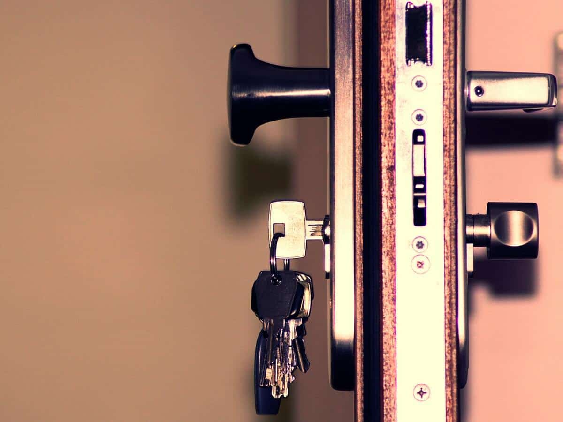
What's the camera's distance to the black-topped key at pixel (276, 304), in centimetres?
~43.7 cm
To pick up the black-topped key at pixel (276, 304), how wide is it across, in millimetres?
~23 mm
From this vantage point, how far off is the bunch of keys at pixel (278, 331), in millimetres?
~434 mm
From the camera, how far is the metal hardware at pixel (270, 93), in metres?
~0.439 m
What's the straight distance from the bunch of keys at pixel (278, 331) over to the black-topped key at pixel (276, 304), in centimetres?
~1.3 cm
